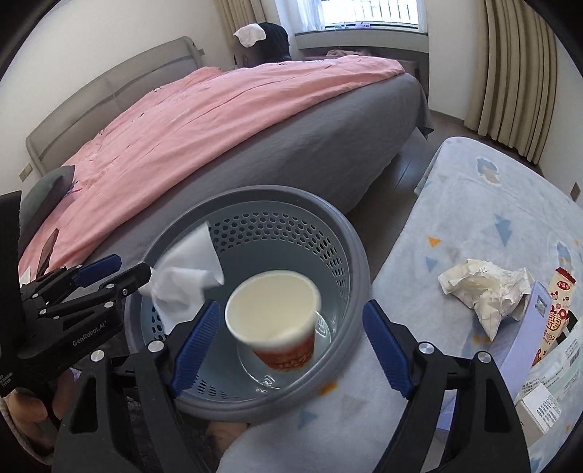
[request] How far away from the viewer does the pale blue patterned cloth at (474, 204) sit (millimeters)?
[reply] 219 mm.
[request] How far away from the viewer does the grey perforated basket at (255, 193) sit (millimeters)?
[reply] 279 mm.
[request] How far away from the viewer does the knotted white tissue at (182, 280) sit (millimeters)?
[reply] 184 mm.
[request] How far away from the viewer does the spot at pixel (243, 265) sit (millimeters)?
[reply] 359 mm.
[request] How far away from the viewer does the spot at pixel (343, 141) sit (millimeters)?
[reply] 446 mm.
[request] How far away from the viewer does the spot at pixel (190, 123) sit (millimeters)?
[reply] 359 mm.
